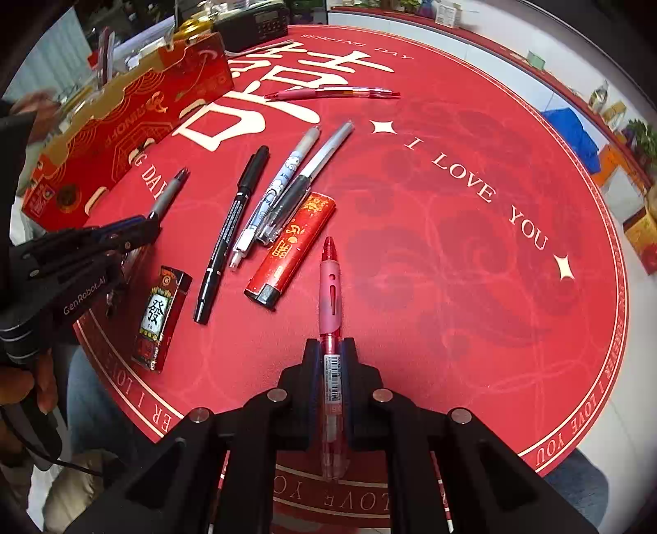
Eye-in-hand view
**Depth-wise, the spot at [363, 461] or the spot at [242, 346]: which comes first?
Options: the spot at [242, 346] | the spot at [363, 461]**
the spot at [363, 461]

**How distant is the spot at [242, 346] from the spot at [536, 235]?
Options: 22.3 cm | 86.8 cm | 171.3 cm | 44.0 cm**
22.3 cm

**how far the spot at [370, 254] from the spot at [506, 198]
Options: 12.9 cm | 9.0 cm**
12.9 cm

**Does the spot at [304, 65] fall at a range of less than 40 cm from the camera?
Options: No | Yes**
Yes

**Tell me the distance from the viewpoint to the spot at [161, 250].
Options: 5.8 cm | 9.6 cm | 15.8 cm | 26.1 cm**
15.8 cm

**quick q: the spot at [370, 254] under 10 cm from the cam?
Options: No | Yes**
No

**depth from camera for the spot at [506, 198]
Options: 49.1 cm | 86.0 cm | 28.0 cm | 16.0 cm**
16.0 cm

